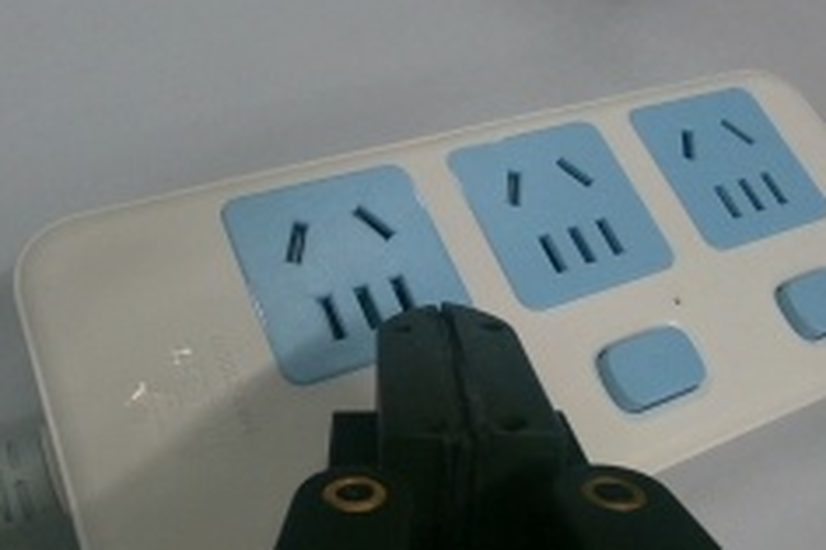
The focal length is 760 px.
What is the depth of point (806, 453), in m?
0.164
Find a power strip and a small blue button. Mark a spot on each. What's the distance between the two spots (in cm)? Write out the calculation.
Power strip: at (659, 225), depth ≈ 14.2 cm
Small blue button: at (652, 369), depth ≈ 12.8 cm
Gap in the image plane ≈ 2.7 cm
Depth gap = 14.2 − 12.8 = 1.4 cm
Distance = √(gap in the image plane² + depth gap²) = √(2.7² + 1.4²) = 3.0 cm
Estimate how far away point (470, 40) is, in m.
0.197
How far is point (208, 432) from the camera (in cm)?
10.9
